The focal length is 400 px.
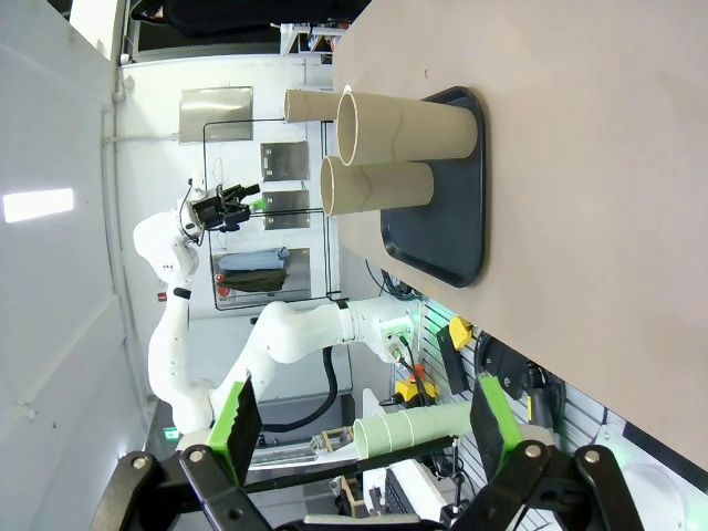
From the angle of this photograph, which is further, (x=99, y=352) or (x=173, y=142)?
(x=173, y=142)

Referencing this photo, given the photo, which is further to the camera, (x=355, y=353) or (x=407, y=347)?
(x=355, y=353)

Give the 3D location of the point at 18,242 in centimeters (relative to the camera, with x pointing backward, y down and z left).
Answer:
(-208.7, -22.2, 235.3)

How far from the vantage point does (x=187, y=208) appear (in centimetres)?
87.9

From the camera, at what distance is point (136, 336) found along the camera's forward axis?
4.173 m

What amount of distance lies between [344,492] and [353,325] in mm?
2296

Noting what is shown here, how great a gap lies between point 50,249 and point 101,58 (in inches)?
87.98

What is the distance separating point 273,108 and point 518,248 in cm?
421.2

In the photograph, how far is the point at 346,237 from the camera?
1.083m

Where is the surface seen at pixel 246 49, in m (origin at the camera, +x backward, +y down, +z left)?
(-3.957, -2.558, 1.245)

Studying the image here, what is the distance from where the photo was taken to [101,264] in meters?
3.561

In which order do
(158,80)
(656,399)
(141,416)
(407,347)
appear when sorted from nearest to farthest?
(656,399) < (407,347) < (158,80) < (141,416)

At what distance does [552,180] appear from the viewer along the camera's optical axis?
1.148ft

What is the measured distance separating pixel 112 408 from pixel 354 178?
160.48 inches

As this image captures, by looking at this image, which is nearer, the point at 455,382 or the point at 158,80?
the point at 455,382

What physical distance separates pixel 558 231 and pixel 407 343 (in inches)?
27.26

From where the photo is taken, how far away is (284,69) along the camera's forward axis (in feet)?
13.244

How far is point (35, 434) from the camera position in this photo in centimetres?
198.3

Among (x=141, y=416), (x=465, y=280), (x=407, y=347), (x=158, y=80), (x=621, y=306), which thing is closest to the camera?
(x=621, y=306)

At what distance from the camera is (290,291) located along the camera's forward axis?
14.345 feet

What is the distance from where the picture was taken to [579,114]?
30.1cm

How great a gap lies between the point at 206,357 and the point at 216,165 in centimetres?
216.3

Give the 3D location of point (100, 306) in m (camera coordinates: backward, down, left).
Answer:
(-3.472, 0.325, 2.570)
